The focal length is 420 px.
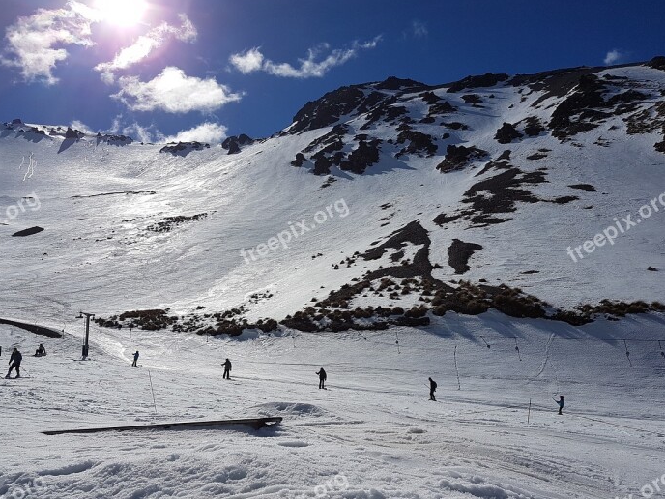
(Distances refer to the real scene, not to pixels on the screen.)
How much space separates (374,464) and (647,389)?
65.6 feet

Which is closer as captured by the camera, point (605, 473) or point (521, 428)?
point (605, 473)

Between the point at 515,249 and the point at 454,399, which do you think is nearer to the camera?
the point at 454,399

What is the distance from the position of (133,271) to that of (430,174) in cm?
5385

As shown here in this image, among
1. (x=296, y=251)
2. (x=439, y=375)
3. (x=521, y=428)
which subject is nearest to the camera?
(x=521, y=428)

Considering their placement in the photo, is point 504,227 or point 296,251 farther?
point 296,251

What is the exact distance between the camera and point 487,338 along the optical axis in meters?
26.1

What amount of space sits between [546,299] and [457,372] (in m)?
9.84

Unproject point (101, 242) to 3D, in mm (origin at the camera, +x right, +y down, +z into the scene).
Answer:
(-38952, -1174, 70495)

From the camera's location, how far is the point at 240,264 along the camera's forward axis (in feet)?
186

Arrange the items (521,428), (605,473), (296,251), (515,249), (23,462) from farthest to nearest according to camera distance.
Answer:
(296,251) > (515,249) > (521,428) > (605,473) > (23,462)

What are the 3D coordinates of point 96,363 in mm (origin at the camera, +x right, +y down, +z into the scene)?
(-13109, 6310, 22920)

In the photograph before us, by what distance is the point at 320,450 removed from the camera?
755 cm

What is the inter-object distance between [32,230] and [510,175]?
8204 cm

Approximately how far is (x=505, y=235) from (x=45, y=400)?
3950 cm

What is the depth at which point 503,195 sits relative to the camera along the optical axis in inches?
2134

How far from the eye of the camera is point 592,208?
150 feet

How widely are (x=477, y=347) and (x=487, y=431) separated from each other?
14.2 meters

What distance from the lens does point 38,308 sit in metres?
42.6

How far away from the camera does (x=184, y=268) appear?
5711 cm

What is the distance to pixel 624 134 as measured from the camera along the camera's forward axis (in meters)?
69.0

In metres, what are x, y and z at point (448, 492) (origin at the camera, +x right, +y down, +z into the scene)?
(1.63, 3.45, 5.94)

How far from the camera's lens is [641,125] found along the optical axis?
70.5 metres
